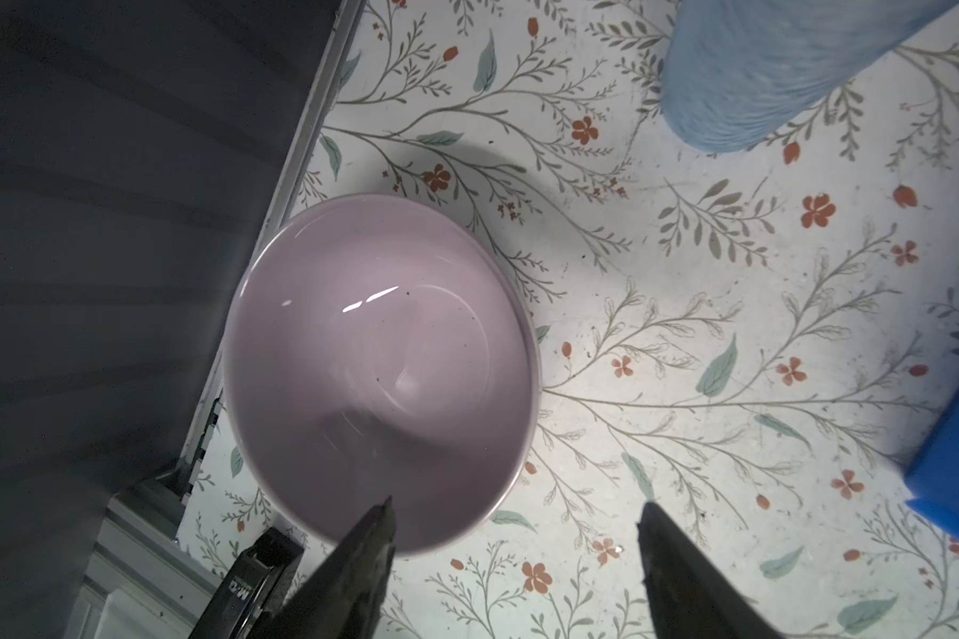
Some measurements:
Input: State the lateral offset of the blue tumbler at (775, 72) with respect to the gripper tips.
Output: 3.5 inches right
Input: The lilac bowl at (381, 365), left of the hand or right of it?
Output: left
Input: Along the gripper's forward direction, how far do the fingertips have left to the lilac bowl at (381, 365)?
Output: 5.3 inches
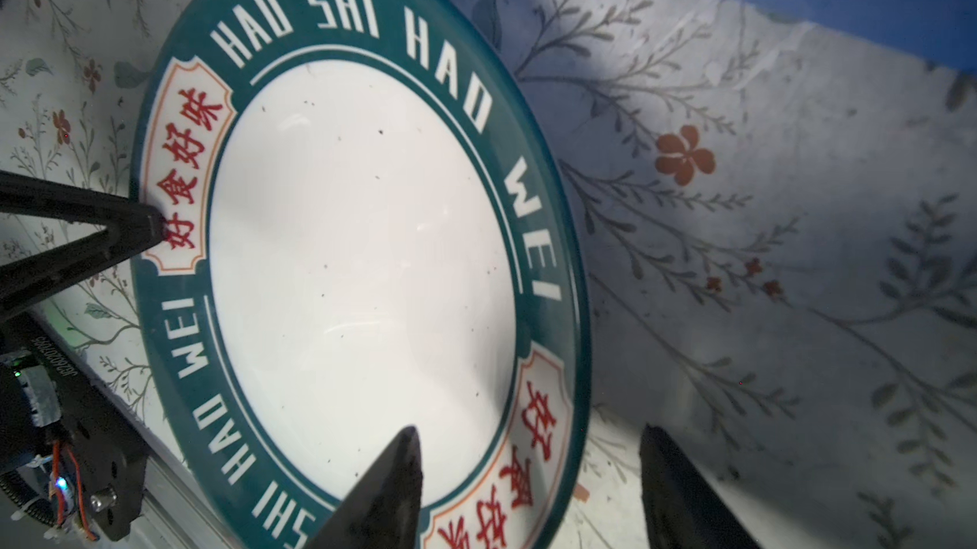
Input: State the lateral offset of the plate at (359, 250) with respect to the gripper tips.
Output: 2.2 inches left
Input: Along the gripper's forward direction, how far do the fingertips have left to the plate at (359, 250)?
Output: 2.1 inches
